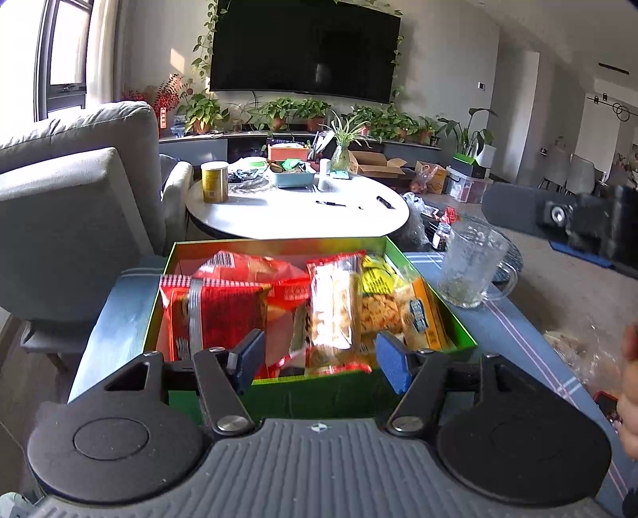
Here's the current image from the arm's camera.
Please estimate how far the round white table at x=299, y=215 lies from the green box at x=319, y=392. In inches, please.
26.6 inches
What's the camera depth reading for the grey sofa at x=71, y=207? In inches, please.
12.7 inches
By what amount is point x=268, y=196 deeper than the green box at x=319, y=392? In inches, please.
29.1 inches
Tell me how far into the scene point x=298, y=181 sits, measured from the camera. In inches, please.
39.6 inches
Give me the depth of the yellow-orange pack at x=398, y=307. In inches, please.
10.7 inches
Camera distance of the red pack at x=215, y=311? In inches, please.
8.2 inches
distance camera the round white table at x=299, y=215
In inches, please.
32.8 inches
